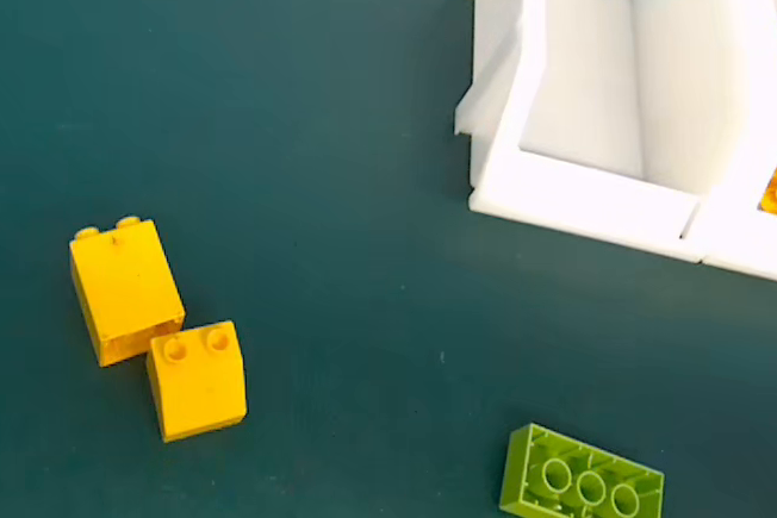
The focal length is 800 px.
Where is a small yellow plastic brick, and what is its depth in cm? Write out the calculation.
Location: (125, 286)
Edge pixels: (81, 301), (170, 272)
Apparent size = √((170 - 81)² + (301 - 272)²) = 94 px
Real size ≈ 3.2 cm
Depth = focal length · real size / apparent size = 800 · 3.2 / 94 = 27.2 cm
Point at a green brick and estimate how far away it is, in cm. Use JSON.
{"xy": [578, 490], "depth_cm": 32.6}
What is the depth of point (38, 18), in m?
0.356
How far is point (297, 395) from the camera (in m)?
0.328
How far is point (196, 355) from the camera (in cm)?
29.5
